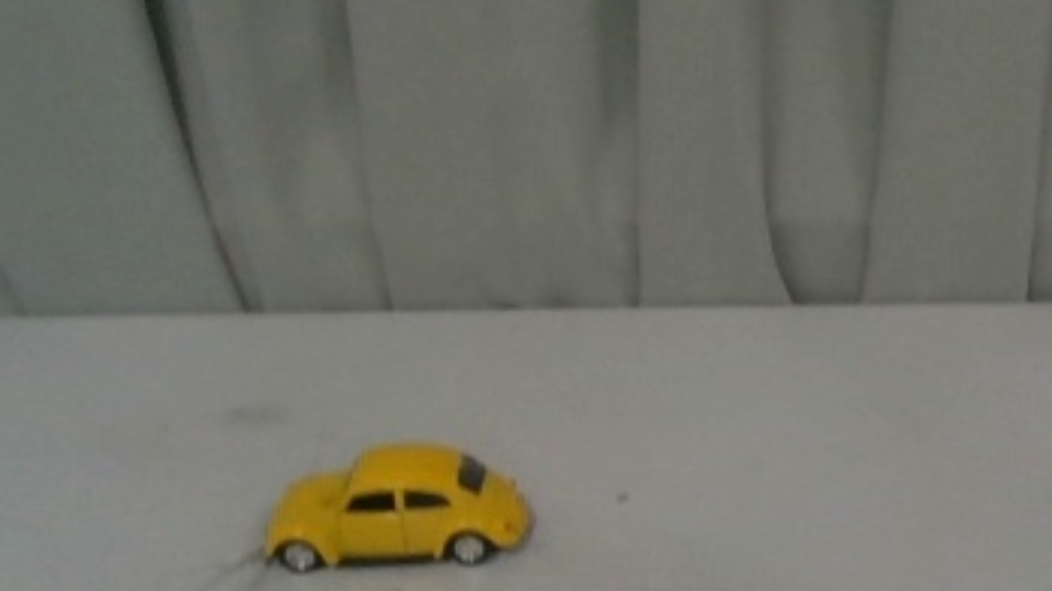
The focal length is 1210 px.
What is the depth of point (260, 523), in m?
0.555
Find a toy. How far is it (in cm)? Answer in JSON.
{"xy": [414, 502], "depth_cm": 50.6}
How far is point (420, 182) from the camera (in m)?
0.647
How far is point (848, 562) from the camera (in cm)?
52.9
